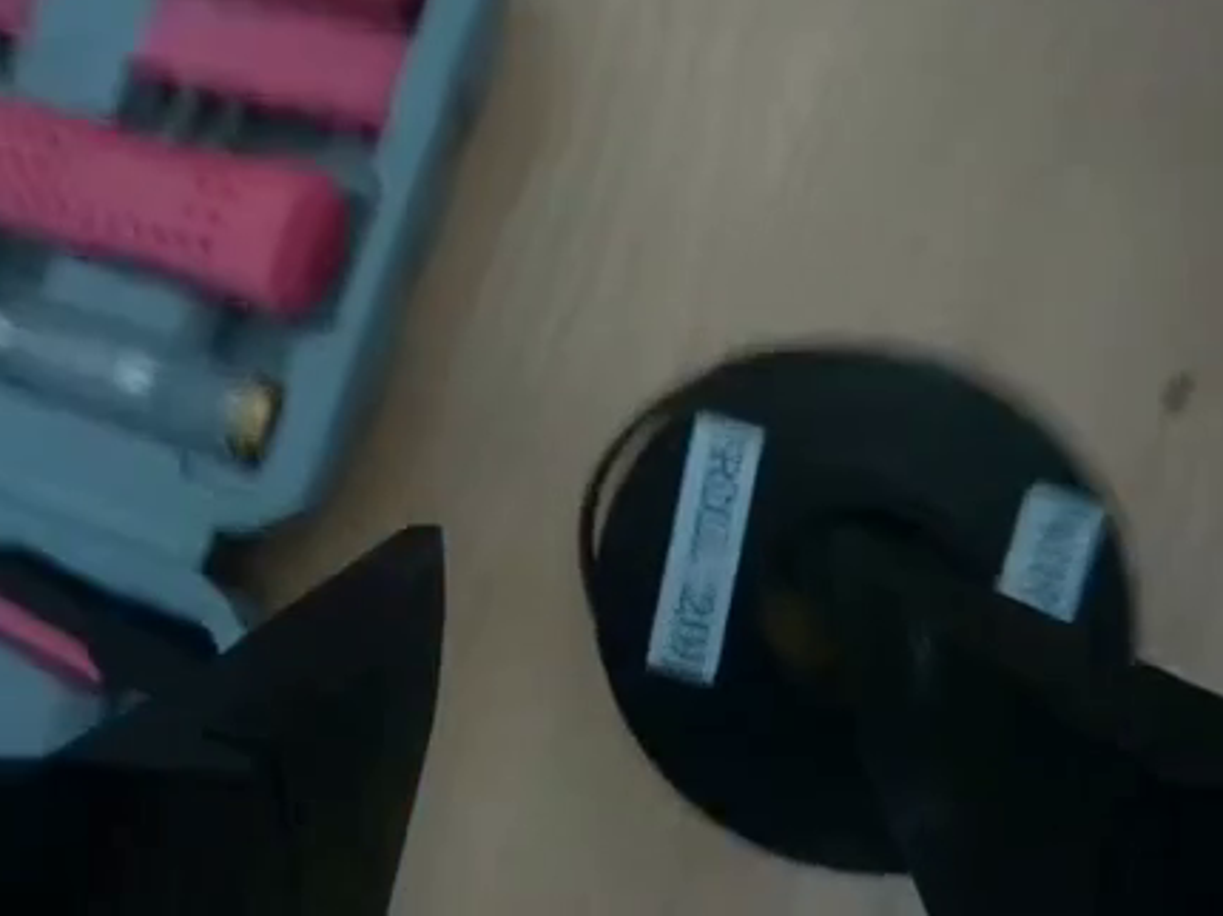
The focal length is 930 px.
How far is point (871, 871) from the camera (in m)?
0.14
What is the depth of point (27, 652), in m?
0.15
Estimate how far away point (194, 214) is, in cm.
14.8
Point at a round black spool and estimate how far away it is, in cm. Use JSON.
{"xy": [905, 459], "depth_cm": 13.2}
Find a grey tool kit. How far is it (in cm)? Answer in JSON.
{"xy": [46, 157], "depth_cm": 15.5}
